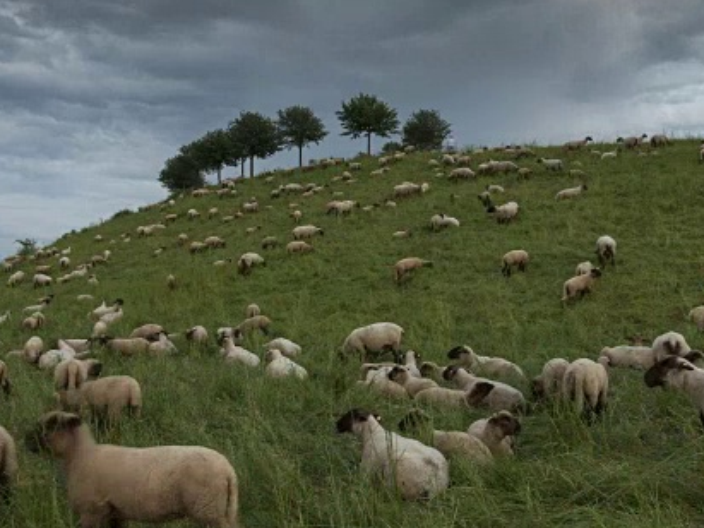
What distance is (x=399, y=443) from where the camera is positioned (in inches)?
239

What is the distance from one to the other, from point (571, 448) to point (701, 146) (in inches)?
1128

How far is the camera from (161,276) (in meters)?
24.7

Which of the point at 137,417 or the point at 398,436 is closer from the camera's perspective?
the point at 398,436

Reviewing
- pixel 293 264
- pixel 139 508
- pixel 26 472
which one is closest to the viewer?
pixel 139 508

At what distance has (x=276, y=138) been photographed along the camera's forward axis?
213ft

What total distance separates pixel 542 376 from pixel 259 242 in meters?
19.4

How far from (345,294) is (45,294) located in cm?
1476

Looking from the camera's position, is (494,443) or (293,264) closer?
(494,443)

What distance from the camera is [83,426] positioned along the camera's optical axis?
219 inches

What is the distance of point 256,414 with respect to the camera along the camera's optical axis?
8203 mm

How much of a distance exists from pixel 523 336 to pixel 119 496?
10.9 meters

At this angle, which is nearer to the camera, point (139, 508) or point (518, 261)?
point (139, 508)

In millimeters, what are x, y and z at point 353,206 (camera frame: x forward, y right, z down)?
(29518, 105, -2662)

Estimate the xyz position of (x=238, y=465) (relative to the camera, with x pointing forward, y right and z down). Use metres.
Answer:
(6.20, -1.06, 1.91)

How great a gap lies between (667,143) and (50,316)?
29166 mm

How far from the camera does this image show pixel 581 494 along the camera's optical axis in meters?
5.35

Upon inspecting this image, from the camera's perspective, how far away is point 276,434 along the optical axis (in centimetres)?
766

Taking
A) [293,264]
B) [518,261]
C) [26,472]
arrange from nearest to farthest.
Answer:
[26,472], [518,261], [293,264]

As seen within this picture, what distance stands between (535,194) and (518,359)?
15.6 m

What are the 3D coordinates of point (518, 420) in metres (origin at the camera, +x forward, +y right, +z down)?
(7.04, 1.85, 1.74)

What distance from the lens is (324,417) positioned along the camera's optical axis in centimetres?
875

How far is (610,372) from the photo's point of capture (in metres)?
10.8
